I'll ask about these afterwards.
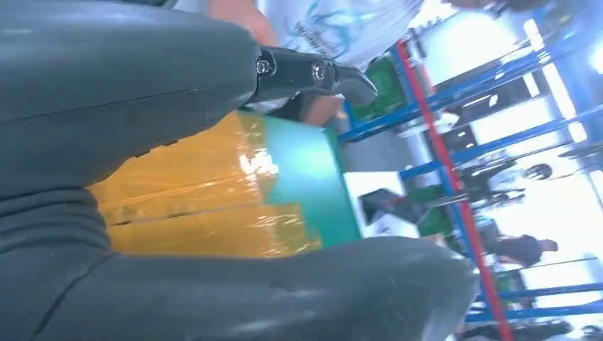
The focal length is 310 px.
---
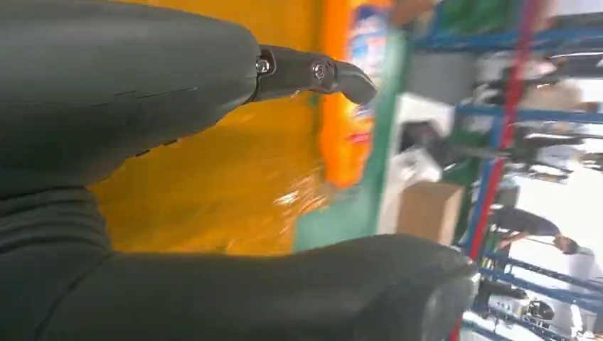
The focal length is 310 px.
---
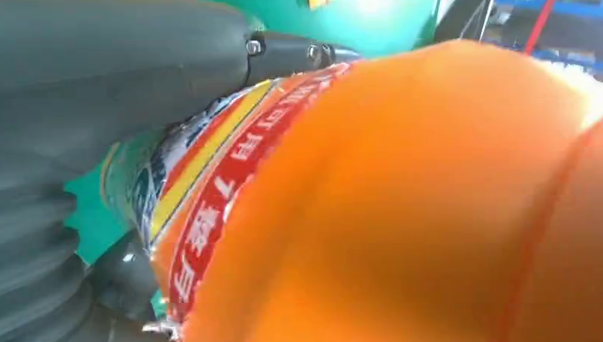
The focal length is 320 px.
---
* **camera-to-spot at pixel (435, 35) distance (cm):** 71.7
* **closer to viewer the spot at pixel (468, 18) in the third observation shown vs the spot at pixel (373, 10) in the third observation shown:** spot at pixel (373, 10) in the third observation shown
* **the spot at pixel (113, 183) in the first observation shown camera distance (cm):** 27.2
